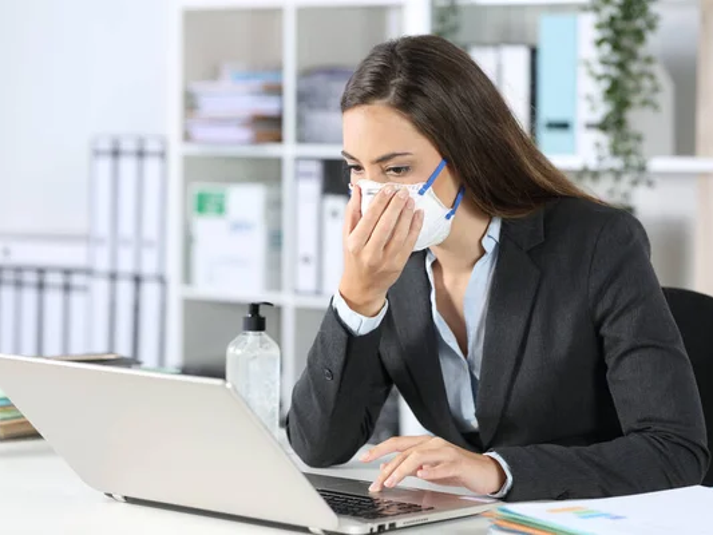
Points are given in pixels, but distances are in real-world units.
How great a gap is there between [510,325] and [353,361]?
0.73 feet

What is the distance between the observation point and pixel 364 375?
170 centimetres

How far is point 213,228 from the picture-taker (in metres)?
3.54

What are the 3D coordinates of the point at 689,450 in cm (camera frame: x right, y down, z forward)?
(41, 23, 154)

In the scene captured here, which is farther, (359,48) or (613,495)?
(359,48)

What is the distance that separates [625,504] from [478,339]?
0.59 metres

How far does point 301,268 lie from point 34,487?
1.98 meters

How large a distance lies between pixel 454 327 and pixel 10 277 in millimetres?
2718

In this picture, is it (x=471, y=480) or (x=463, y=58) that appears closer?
(x=471, y=480)

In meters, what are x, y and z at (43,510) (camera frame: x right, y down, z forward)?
(-0.35, 0.27, 1.37)

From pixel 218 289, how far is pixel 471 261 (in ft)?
5.97

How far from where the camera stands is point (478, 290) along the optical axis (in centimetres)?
178

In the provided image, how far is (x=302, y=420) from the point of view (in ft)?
5.62

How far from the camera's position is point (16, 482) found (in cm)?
153

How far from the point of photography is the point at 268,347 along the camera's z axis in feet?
5.38

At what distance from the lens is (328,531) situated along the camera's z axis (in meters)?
1.22

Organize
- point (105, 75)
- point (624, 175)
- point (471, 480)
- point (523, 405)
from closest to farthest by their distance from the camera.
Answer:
point (471, 480) → point (523, 405) → point (624, 175) → point (105, 75)

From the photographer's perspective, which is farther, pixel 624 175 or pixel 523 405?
pixel 624 175

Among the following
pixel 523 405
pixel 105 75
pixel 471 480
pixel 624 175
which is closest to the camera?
pixel 471 480

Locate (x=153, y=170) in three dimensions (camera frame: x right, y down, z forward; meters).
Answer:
(-0.64, -0.30, 3.90)

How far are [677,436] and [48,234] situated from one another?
2968mm

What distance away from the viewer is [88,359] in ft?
6.31

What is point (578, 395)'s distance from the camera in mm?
1703
